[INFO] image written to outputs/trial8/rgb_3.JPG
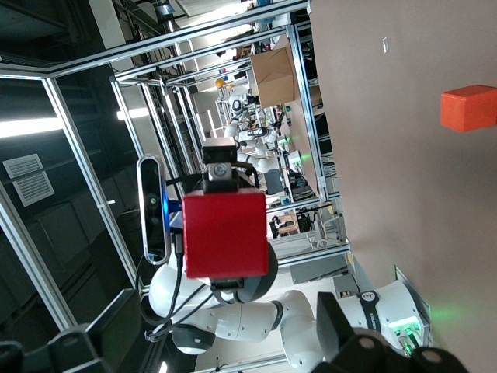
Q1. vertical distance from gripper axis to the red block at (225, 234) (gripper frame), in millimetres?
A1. 15 up

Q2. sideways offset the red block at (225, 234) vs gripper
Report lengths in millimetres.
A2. 8 left

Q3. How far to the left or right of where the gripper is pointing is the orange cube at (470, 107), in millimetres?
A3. 308 right

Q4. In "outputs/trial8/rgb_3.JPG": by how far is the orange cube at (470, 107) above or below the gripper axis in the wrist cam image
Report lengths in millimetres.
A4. 139 up

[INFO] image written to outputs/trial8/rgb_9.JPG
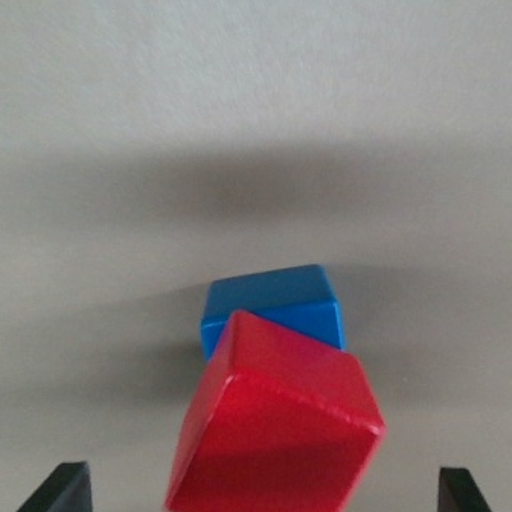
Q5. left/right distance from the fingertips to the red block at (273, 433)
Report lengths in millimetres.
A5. 1 right

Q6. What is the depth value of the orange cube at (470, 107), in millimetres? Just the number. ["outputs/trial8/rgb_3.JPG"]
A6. 399

